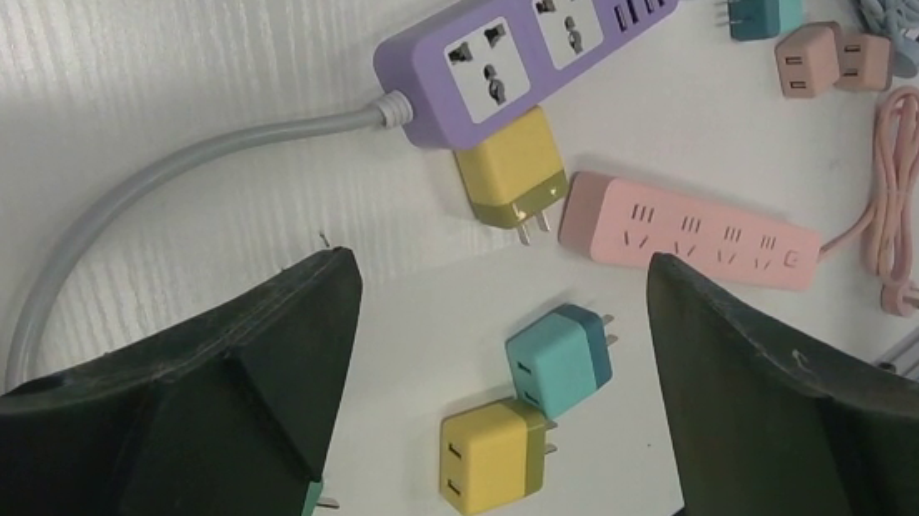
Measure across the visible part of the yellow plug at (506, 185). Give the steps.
True size: about 4.5 cm
Opposite edges: (469, 199), (561, 165)
Size in pixels = sqrt((561 - 469)^2 + (199 - 165)^2) = 98 px
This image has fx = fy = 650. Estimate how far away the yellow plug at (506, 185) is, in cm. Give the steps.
Distance = focal length * true size / size in pixels = 650 * 4.5 / 98 = 29.8 cm
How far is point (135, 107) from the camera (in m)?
0.214
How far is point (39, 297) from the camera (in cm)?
19.9
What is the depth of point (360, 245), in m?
0.271
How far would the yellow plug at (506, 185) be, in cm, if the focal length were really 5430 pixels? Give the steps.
Distance = focal length * true size / size in pixels = 5430 * 4.5 / 98 = 249.3 cm
